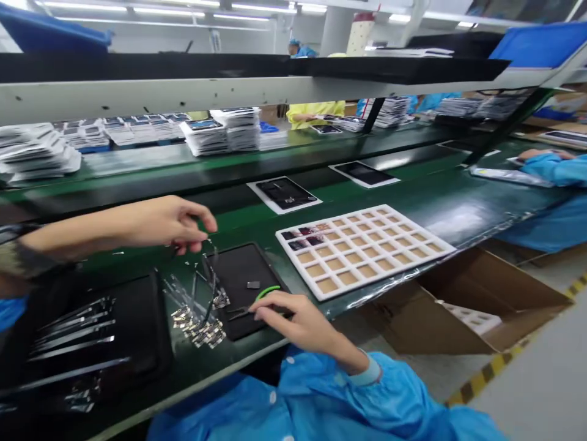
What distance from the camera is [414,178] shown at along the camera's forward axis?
0.976 metres

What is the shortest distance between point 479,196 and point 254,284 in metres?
1.089

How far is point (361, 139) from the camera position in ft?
5.238

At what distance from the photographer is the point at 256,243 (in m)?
0.538

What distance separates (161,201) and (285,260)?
1.302 feet

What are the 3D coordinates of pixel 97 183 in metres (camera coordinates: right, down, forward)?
(-0.948, -0.237, 0.793)

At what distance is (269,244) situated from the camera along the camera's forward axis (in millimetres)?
557

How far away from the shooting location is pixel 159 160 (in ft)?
3.130

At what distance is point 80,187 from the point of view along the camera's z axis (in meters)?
0.772

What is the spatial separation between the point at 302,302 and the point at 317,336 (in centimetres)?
5.5

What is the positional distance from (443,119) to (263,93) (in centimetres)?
230.1

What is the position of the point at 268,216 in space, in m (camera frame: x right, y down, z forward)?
(-0.090, -0.020, 0.649)

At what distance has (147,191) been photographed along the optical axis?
92.7 centimetres

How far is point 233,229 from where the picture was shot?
596mm

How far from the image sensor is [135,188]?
2.904 ft

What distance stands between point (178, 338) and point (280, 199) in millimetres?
601

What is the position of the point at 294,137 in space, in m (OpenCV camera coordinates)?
(0.001, -0.956, 1.630)
